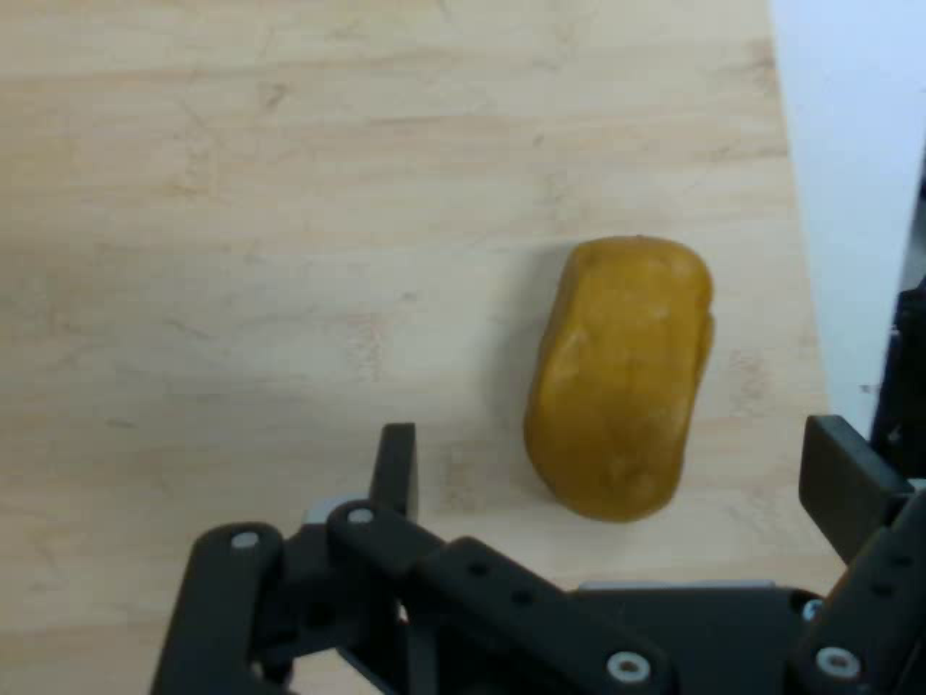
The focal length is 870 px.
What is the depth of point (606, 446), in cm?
24.5
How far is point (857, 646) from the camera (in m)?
0.096
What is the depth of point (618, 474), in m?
0.245
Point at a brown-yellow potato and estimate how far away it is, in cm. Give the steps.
Location: (622, 377)
Opposite edges: (584, 516), (652, 237)
Span in pixels = sqrt((652 - 584)^2 + (516 - 237)^2) = 287 px
Physical span ≈ 8.4 cm
Depth = focal length * physical span / span in pixels = 870 * 8.4 / 287 = 25.5 cm
